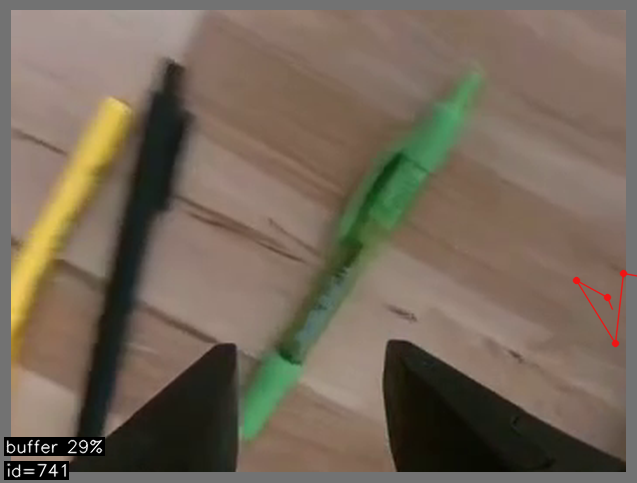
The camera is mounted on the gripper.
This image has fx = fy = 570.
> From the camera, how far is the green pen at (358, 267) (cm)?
17.4
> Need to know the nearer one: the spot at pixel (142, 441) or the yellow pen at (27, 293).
spot at pixel (142, 441)
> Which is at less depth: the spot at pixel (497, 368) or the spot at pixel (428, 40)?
spot at pixel (428, 40)
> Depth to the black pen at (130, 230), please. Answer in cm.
16.6
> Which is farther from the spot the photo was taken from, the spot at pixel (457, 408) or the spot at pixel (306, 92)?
spot at pixel (306, 92)
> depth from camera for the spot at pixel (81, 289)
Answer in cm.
17.5
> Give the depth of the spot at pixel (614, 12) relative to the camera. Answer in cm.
15.9
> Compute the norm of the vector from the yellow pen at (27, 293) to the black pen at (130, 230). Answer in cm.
4.1
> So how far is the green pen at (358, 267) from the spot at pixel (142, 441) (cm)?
11.6
